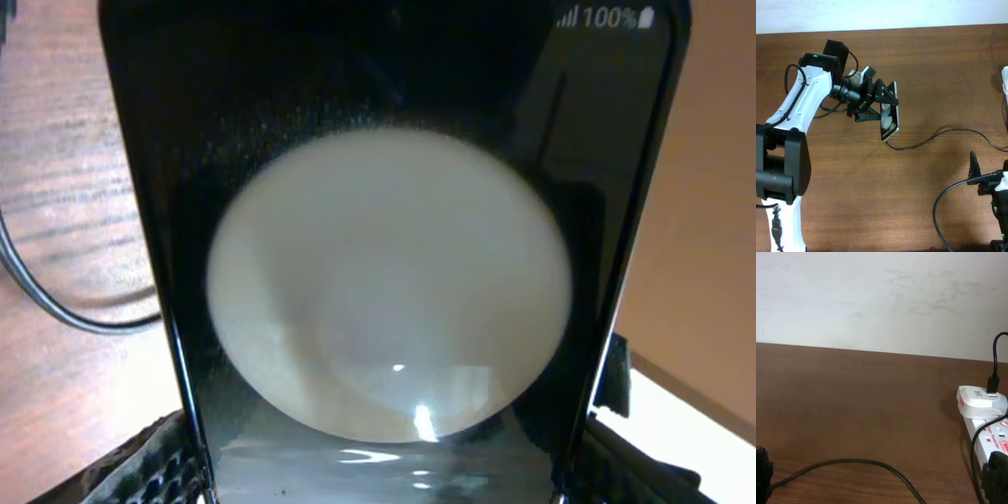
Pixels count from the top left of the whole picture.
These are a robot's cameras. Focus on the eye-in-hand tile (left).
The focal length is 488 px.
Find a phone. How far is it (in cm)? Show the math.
Pixel: (393, 297)
Endpoints: (154, 268), (624, 268)
Apparent size = 624 - 154 = 470 px
Real size ≈ 7.1 cm
Distance = focal length × real size / apparent size = 488 × 7.1 / 470 = 7.4 cm
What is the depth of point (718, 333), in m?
0.775
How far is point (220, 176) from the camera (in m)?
0.068
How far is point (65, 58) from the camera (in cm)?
14.1
